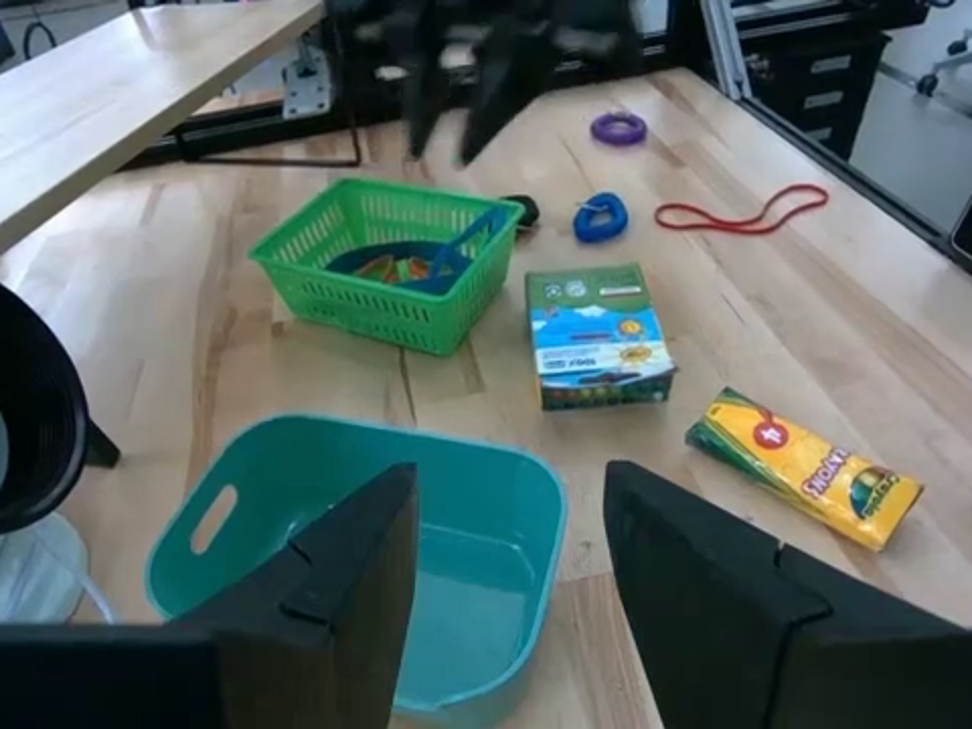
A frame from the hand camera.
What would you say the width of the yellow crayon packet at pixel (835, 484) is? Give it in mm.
34 mm
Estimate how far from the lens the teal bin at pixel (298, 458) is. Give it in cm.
31.0 cm
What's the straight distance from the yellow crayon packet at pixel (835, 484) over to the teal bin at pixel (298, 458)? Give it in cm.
24.4 cm
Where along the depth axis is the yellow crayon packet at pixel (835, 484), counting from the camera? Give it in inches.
11.4 in
